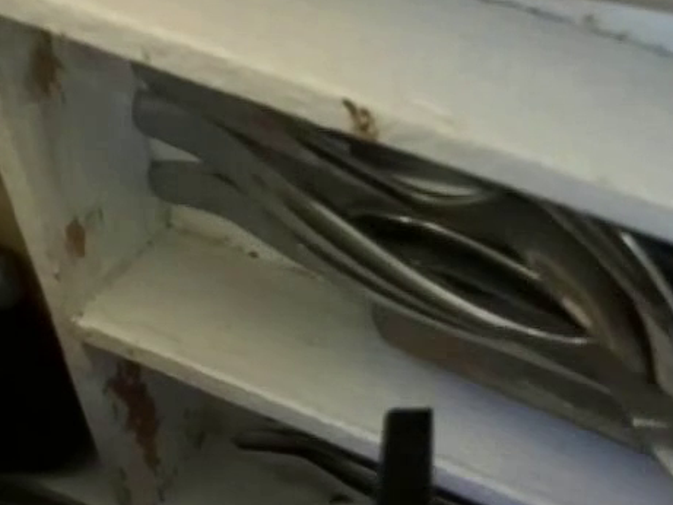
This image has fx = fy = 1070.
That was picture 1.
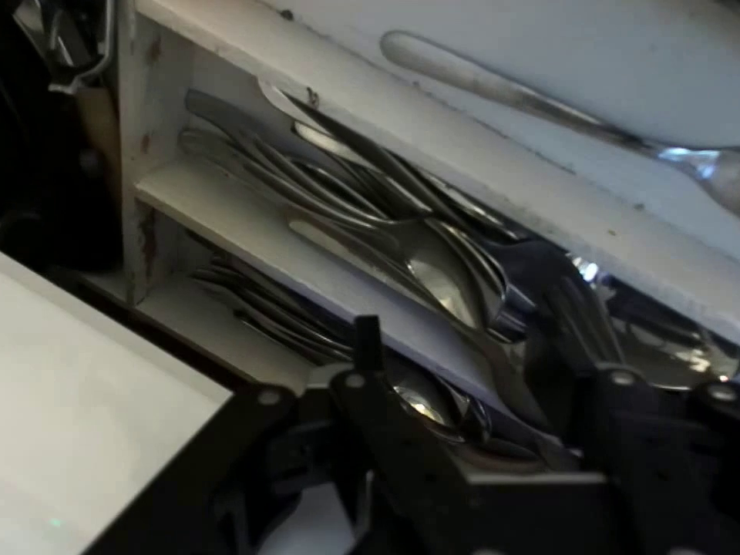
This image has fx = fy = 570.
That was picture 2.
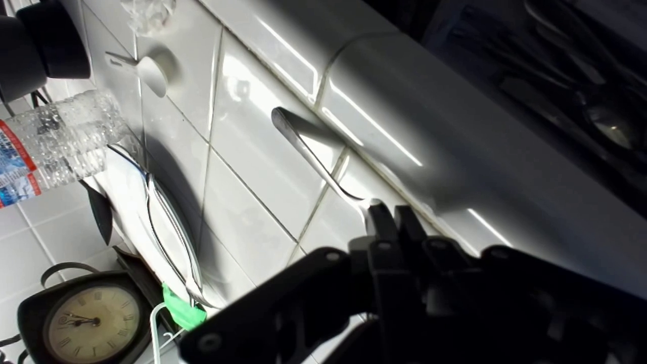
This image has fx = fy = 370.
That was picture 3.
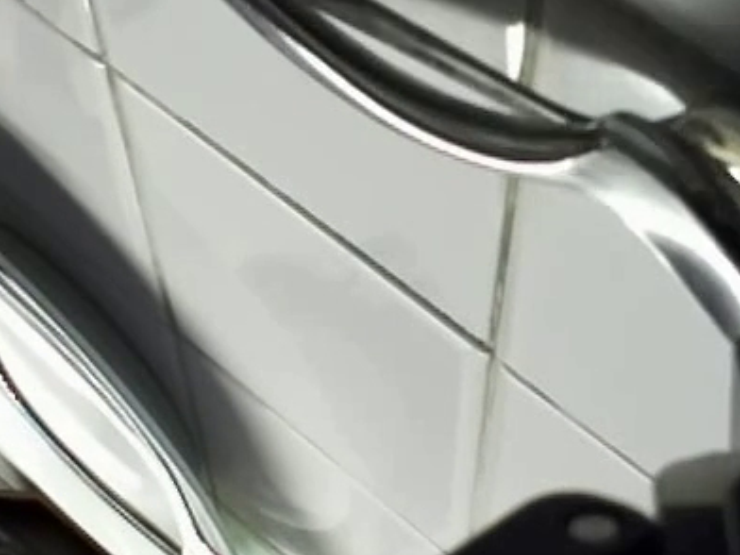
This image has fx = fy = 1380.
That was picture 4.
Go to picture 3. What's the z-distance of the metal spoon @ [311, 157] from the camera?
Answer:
The metal spoon @ [311, 157] appears at a camera distance of 214 mm.
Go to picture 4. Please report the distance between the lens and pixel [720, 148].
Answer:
The depth at pixel [720, 148] is 166 mm.
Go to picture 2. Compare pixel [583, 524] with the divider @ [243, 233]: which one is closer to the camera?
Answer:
Of pixel [583, 524] and the divider @ [243, 233], nearest the camera position is pixel [583, 524].
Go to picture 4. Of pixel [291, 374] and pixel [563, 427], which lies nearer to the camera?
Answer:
Of pixel [563, 427] and pixel [291, 374], the one nearer the lens is pixel [563, 427].
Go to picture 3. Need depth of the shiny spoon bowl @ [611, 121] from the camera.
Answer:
The z-distance from the camera to the shiny spoon bowl @ [611, 121] is 239 mm.
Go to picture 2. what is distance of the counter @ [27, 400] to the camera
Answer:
The depth of the counter @ [27, 400] is 128 mm.
